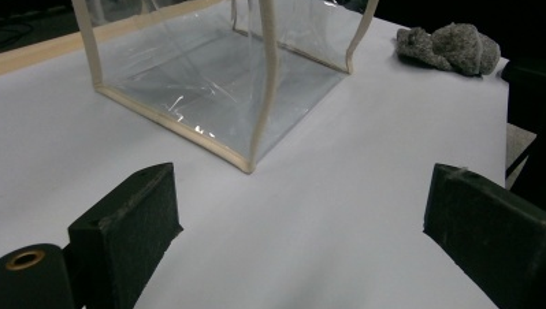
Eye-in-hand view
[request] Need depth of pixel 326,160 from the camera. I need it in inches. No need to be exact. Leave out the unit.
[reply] 12
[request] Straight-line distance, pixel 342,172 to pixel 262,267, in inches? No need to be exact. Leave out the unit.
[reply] 5
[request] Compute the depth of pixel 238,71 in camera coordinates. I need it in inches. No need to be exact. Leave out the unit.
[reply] 15
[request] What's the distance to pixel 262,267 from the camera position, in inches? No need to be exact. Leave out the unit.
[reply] 8
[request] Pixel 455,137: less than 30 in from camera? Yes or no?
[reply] Yes.
